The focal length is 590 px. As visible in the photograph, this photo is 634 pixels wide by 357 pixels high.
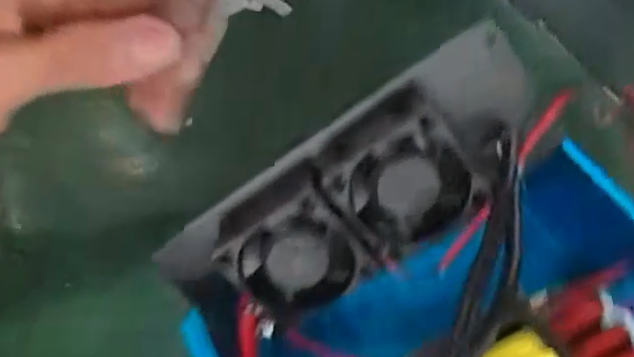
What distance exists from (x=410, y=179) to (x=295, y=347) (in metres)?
0.07

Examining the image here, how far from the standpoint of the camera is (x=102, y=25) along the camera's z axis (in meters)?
0.20

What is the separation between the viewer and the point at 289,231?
18.1cm

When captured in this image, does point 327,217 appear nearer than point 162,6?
Yes

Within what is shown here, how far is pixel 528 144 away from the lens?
0.19 metres

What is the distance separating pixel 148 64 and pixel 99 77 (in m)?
0.02

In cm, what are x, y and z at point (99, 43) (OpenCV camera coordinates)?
(-7.0, -4.4, 19.8)

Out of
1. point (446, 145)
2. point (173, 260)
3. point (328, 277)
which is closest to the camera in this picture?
point (446, 145)

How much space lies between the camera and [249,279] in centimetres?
19.0

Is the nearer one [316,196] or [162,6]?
[316,196]

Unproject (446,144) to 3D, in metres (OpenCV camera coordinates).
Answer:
(0.038, -0.010, 0.170)

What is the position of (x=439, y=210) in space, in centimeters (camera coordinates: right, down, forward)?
(3.8, 1.0, 18.1)

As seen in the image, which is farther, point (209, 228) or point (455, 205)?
point (209, 228)

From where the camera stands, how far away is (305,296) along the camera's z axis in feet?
0.64

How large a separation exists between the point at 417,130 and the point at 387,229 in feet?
0.11

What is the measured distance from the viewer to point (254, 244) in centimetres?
18.3

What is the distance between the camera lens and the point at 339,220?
0.18 metres

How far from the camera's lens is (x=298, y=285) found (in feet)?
0.63

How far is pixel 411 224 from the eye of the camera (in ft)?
0.60

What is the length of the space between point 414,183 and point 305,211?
0.03 m

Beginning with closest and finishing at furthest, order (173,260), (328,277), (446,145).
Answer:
(446,145) < (328,277) < (173,260)

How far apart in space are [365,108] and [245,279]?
0.218 ft
